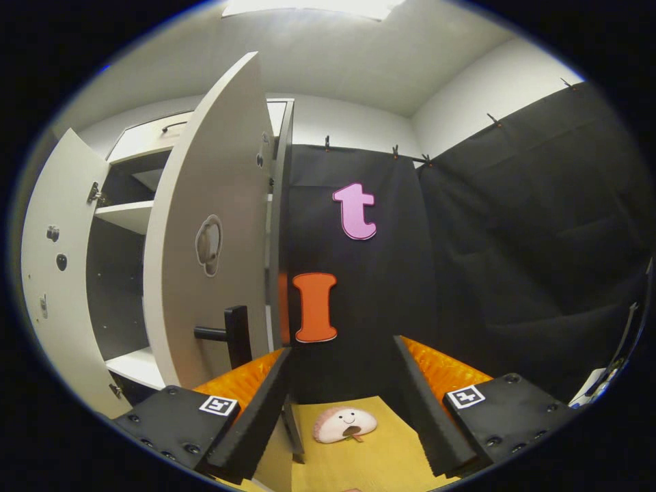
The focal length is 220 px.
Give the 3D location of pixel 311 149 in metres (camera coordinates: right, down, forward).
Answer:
(-0.093, -0.585, 1.064)

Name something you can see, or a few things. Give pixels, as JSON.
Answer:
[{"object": "small pink plush", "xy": [343, 423]}]

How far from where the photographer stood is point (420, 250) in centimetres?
99.1

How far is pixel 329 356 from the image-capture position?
81.2 cm

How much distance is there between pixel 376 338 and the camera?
33.75 inches

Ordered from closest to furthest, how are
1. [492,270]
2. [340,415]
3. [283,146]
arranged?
[283,146] → [340,415] → [492,270]

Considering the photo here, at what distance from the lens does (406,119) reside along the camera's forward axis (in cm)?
216.4

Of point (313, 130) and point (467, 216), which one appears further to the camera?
point (313, 130)

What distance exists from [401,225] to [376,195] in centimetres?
20.7

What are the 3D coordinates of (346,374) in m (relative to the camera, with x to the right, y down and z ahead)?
(0.076, 0.643, 0.802)

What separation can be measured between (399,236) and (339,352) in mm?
661

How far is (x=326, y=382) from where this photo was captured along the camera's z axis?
0.79 meters

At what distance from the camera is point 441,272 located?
95.7 centimetres

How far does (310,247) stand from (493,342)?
3.032ft

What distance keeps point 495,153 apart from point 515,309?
0.78 meters

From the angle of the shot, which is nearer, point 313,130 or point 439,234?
point 439,234

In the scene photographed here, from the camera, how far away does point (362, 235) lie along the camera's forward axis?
0.96 metres

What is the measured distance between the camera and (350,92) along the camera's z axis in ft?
6.13
